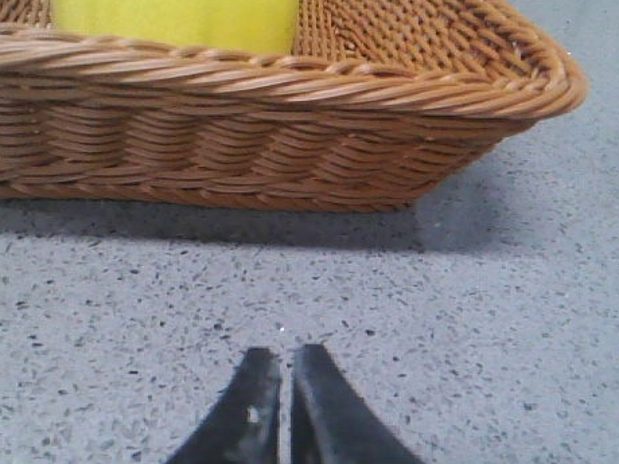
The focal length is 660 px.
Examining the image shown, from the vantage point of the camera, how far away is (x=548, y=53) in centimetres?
22.9

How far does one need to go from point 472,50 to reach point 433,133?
8.8 cm

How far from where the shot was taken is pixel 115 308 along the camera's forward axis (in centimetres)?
18.5

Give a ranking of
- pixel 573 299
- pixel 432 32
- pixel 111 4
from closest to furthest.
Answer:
1. pixel 573 299
2. pixel 111 4
3. pixel 432 32

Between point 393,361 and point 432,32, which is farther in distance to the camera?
point 432,32

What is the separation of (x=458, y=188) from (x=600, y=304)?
0.245ft

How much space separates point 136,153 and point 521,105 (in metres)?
0.111

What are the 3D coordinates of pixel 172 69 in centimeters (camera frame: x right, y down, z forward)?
(-3.4, -4.1, 16.6)

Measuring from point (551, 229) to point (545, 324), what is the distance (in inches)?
2.41

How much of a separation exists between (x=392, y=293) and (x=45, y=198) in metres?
0.117

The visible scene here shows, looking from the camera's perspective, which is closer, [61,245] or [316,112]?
[316,112]

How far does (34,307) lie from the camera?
7.07 inches

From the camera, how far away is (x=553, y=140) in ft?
1.103

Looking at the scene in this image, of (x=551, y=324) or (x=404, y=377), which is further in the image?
(x=551, y=324)

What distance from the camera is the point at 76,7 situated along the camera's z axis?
25.9 centimetres

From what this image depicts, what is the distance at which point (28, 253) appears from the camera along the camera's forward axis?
197 millimetres

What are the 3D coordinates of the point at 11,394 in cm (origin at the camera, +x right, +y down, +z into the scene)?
(-7.1, 3.9, 15.6)

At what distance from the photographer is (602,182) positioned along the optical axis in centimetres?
30.6

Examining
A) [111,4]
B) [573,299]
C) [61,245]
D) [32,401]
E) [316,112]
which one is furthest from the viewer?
[111,4]

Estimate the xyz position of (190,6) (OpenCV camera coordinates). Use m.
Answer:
(-0.045, -0.086, 0.253)

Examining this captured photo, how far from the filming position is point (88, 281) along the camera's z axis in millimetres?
192

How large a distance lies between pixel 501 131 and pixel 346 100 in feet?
0.168

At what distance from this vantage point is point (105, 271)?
0.197m
